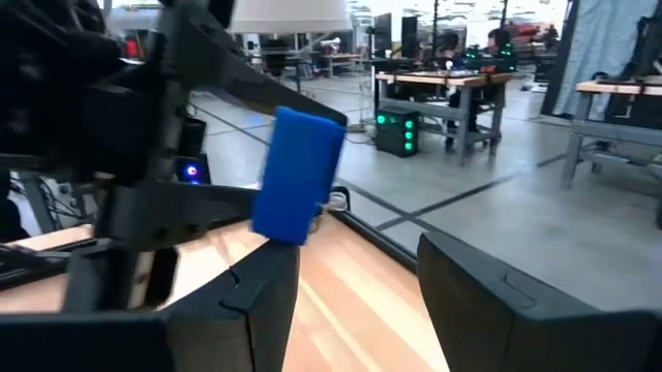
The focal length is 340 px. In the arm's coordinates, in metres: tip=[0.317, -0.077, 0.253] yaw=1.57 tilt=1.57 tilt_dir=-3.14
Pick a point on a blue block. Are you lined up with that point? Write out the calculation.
Blue block: pixel (298, 177)
Going straight down, the gripper lands: below the image
Error right in the image ≈ -0.017 m
Error up in the image ≈ -0.005 m, ignoring height (the point only appears above the landing spot because of the viewpoint)
Image right, in the arm's axes = (cos(yaw), sin(yaw)) = (cos(1.57), sin(1.57)) = (0.001, 1.000)
Image up, in the arm's axes = (-sin(yaw), cos(yaw)) = (-1.000, 0.001)
Move = error right × image right + error up × image up = -0.017 × (0.001, 1.000) + (-0.005) × (-1.000, 0.001) = (0.005, -0.017) m
New position = tip + move = (0.317, -0.077) + (0.005, -0.017) = (0.322, -0.094) m
Distance to move = √(0.005² + (-0.017)²) = 0.018 m
Lined up (within 0.02 m)? 0.018 < 0.02, so yes
